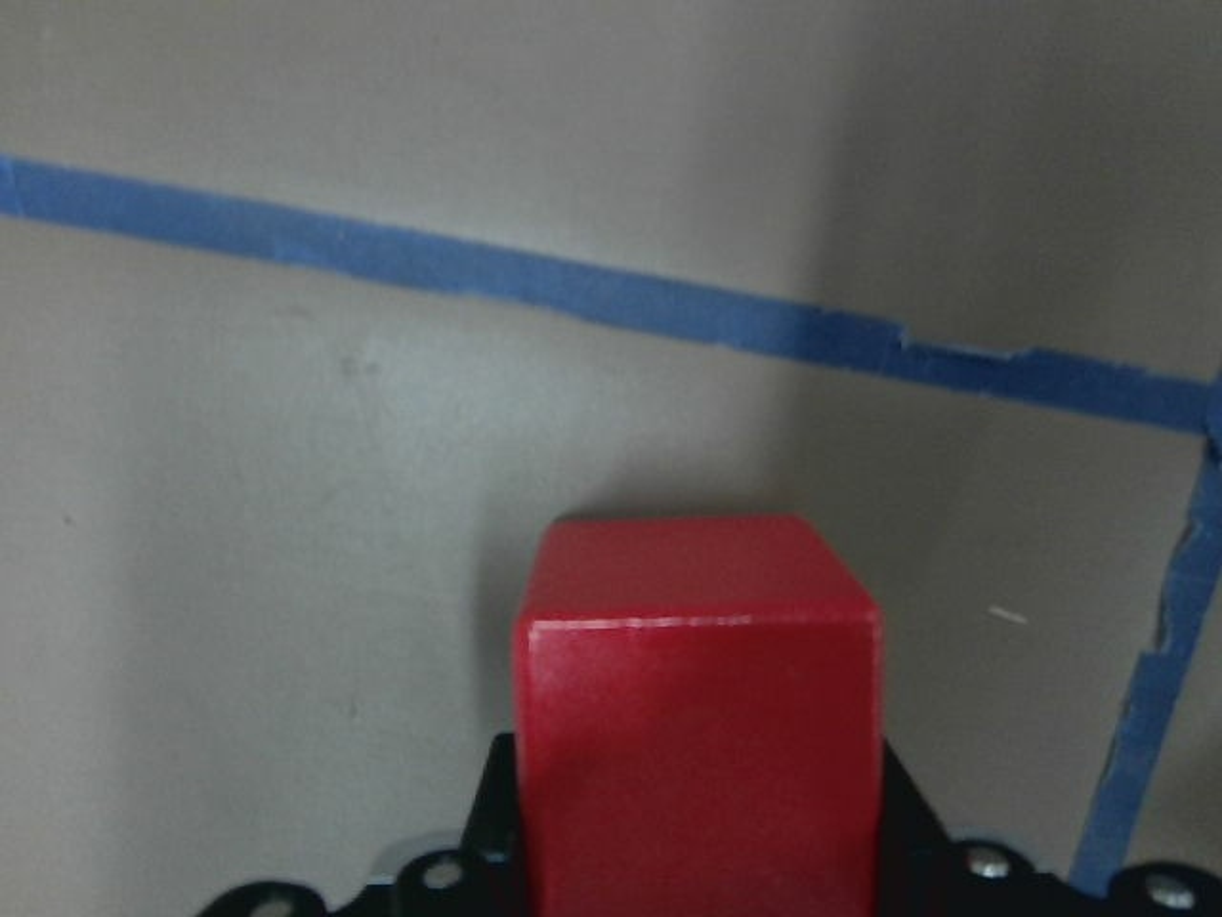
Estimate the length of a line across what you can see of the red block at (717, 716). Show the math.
Real size ≈ 4.9 cm
Opposite edges: (518, 716), (879, 716)
Size in pixels = 879 - 518 = 361 px
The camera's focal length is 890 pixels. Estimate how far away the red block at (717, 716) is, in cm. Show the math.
Distance from the camera = focal length * real size / size in pixels = 890 * 4.9 / 361 = 12.1 cm
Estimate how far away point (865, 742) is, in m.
0.120
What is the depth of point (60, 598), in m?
0.166
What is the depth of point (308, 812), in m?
0.175
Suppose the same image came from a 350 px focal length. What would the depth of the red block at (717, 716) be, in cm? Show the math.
Distance from the camera = focal length * real size / size in pixels = 350 * 4.9 / 361 = 4.8 cm
